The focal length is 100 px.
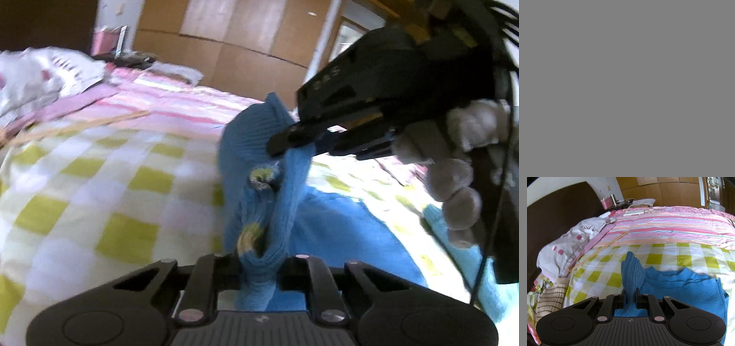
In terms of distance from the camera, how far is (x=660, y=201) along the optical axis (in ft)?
5.268

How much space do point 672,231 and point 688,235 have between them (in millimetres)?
95

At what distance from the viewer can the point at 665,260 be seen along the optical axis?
1.090ft

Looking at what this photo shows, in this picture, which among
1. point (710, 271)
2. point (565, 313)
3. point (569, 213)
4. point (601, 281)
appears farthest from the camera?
point (569, 213)

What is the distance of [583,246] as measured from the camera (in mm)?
562

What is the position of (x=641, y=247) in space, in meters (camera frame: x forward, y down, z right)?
(0.431, -0.085, 0.047)

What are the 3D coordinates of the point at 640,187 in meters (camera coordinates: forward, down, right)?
(1.493, -1.627, 0.186)

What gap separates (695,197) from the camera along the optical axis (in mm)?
1200

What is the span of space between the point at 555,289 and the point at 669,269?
0.494 metres

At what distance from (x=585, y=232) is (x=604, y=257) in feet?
0.981

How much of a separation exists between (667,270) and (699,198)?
80.28 inches

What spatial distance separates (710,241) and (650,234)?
32.9 centimetres

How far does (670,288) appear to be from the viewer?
24.7cm

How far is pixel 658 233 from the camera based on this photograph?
491 millimetres

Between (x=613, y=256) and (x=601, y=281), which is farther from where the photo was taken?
(x=613, y=256)

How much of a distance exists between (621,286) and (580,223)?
2.162ft

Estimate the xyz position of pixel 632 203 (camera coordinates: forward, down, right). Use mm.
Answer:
(1221, -936, 11)

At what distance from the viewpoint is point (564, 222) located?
726 millimetres

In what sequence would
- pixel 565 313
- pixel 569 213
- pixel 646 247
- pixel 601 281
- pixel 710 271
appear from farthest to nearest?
pixel 569 213, pixel 646 247, pixel 601 281, pixel 710 271, pixel 565 313

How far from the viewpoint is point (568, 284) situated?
38.5cm

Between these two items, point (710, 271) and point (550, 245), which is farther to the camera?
point (550, 245)

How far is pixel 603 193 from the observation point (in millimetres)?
1252

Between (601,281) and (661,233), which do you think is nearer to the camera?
(601,281)
